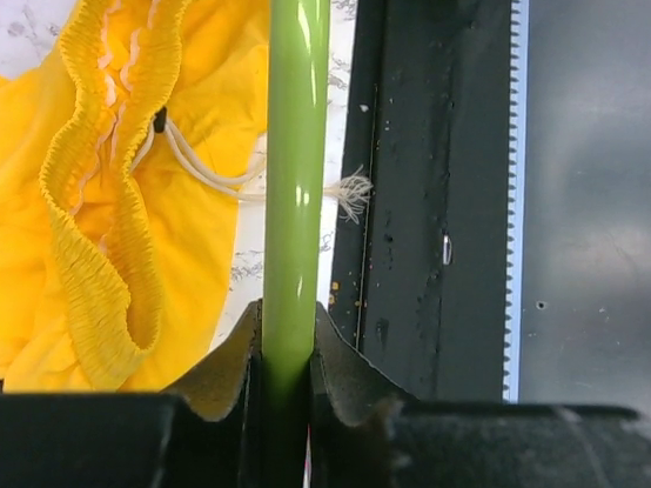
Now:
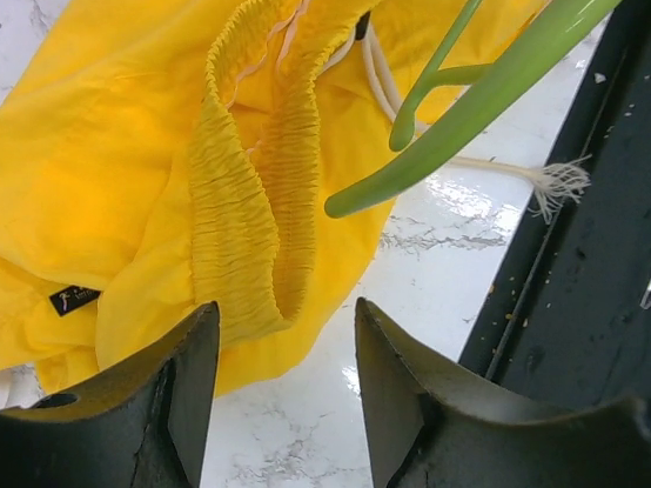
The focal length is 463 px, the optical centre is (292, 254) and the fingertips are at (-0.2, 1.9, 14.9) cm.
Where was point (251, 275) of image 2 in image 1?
[112, 325]
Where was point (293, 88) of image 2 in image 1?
[119, 181]
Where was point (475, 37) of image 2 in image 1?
[245, 107]
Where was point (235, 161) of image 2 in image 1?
[80, 246]
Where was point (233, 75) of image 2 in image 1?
[73, 184]
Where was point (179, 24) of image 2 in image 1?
[19, 157]
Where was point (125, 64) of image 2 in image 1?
out of view
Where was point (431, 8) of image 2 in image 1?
[210, 96]
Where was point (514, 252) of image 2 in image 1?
[341, 252]
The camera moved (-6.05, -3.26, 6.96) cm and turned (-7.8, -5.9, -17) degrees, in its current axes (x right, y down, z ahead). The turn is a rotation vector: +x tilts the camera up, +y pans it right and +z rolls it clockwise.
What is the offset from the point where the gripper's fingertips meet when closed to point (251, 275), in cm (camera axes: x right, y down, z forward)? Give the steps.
Same point in image 1: (112, 325)
Lens distortion: small
Corrected for the turn = (112, 325) rotated by (7.8, 5.9, 17) degrees = (162, 214)
Parallax in x = 162 - 251 = -89 px
Pixels from centre = 162 - 292 = -130 px
Depth = (focal length * move right - pixels from centre * move ahead) / parallax = (463 * (-6.05) - (-130) * 6.96) / (-89) = (-2801.15 - (-904.8)) / (-89) = -1896.35 / (-89) = 21.3 cm
Right of the camera = (x - centre x) * depth / focal length = (251 - 292) * 21.3 / 463 = -1.9 cm
Down from the camera = (y - centre y) * depth / focal length = (275 - 254) * 21.3 / 463 = 1.0 cm
From the fingertips = (right, down, depth) - fingertips = (-1.9, 1.0, 21.3) - (-0.2, 1.9, 14.9) = (-1.7, -0.9, 6.4) cm
Between the fingers? no
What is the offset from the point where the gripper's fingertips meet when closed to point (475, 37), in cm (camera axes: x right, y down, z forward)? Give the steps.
Same point in image 1: (245, 107)
Lens distortion: small
Corrected for the turn = (245, 107) rotated by (7.8, 5.9, 17) degrees = (348, 34)
Parallax in x = 348 - 475 = -127 px
Pixels from centre = 348 - 292 = 56 px
Depth = (focal length * move right - pixels from centre * move ahead) / parallax = (463 * (-6.05) - 56 * 6.96) / (-127) = (-2801.15 - 389.76) / (-127) = -3190.91 / (-127) = 25.1 cm
Right of the camera: about 10.1 cm
Down from the camera: about -11.9 cm
From the fingertips = (right, down, depth) - fingertips = (10.1, -11.9, 25.1) - (-0.2, 1.9, 14.9) = (10.3, -13.8, 10.2) cm
Between the fingers? no
